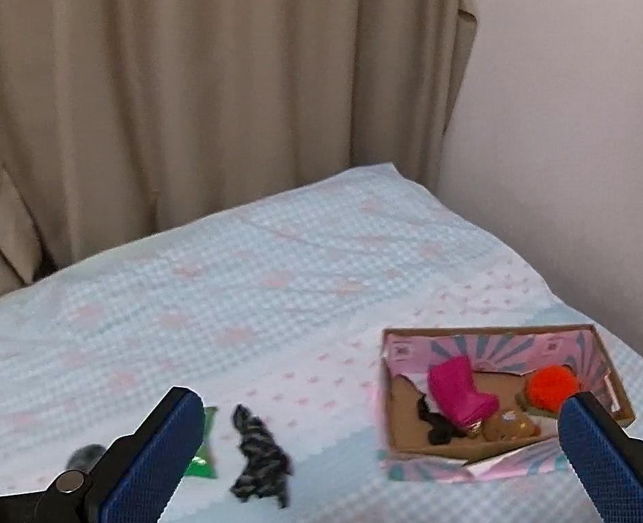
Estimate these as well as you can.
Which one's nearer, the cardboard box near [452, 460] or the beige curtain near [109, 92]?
cardboard box
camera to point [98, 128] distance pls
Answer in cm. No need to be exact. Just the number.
71
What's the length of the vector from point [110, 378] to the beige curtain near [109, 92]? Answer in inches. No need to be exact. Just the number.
20
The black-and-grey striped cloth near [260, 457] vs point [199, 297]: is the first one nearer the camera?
Yes.
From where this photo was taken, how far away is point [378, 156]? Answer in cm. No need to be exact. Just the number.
109
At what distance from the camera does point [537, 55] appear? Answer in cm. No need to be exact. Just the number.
69
